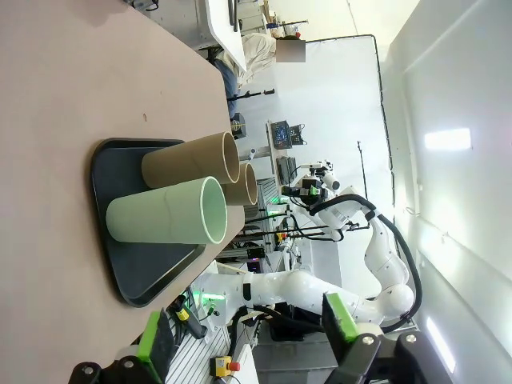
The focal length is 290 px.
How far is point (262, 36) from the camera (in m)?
2.44
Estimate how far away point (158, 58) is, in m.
0.56
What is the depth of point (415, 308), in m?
0.77
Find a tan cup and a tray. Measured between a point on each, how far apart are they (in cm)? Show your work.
Tan cup: at (202, 158), depth ≈ 43.9 cm
Tray: at (142, 268), depth ≈ 44.2 cm
Difference in the image plane ≈ 20.3 cm
Depth difference = 44.2 - 43.9 = 0.3 cm
Straight-line distance = √(difference in the image plane² + depth difference²) = √(20.3² + 0.3²) = 20.3 cm
